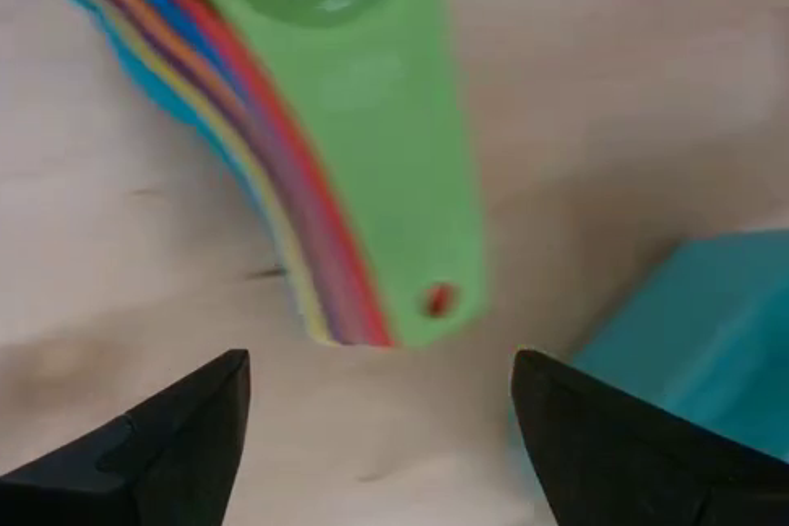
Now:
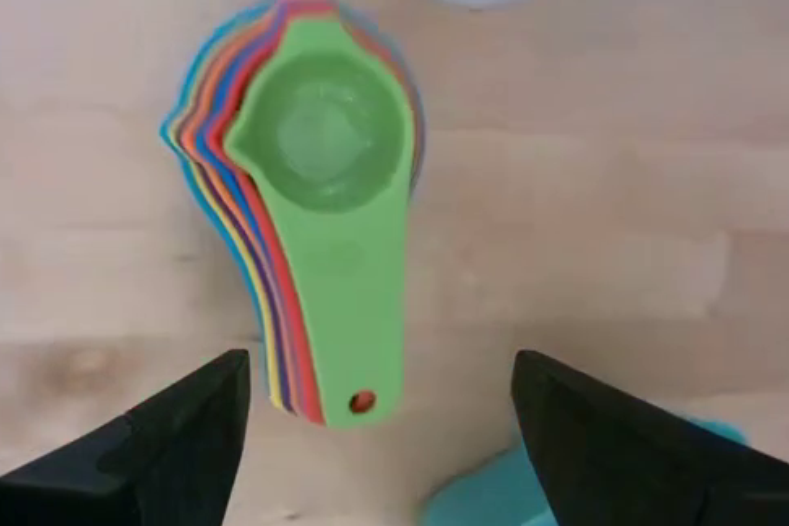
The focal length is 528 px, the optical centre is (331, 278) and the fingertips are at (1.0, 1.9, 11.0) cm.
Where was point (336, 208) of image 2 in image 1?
[343, 16]
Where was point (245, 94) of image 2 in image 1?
out of view
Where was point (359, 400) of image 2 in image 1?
[439, 298]
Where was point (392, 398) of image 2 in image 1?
[478, 289]
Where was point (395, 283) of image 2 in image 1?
[453, 115]
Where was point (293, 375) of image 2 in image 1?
[339, 286]
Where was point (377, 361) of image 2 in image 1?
[450, 239]
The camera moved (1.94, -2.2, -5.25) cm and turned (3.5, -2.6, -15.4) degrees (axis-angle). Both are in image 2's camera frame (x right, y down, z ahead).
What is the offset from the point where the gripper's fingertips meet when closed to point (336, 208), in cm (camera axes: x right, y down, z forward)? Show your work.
Match in image 1: (343, 16)
Lens distortion: small
Corrected for the turn = (343, 16) rotated by (-3.5, 2.6, 15.4) degrees = (430, 69)
Parallax in y = 69 - 208 = -139 px
Pixels from centre = 69 - 278 = -209 px
Depth = (focal length * move down - pixels from centre * move ahead) / parallax = (528 * (-2.2) - (-209) * (-5.25)) / (-139) = (-1161.6 - 1097.25) / (-139) = -2258.85 / (-139) = 16.3 cm
Right of the camera = (x - centre x) * depth / focal length = (336 - 331) * 16.3 / 528 = 0.2 cm
Down from the camera = (y - centre y) * depth / focal length = (208 - 278) * 16.3 / 528 = -2.2 cm
From the fingertips = (right, down, depth) - fingertips = (0.2, -2.2, 16.3) - (1.0, 1.9, 11.0) = (-0.8, -4.1, 5.3) cm
Between the fingers? no
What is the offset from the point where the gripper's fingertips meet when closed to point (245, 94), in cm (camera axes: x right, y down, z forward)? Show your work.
Match in image 1: out of view, so can't triangulate
Depth: about 15.6 cm
Right of the camera = (x - centre x) * depth / focal length = (245 - 331) * 15.6 / 528 = -2.5 cm
Down from the camera = (y - centre y) * depth / focal length = (94 - 278) * 15.6 / 528 = -5.4 cm
From the fingertips = (right, down, depth) - fingertips = (-2.5, -5.4, 15.6) - (1.0, 1.9, 11.0) = (-3.5, -7.3, 4.6) cm
Between the fingers? no
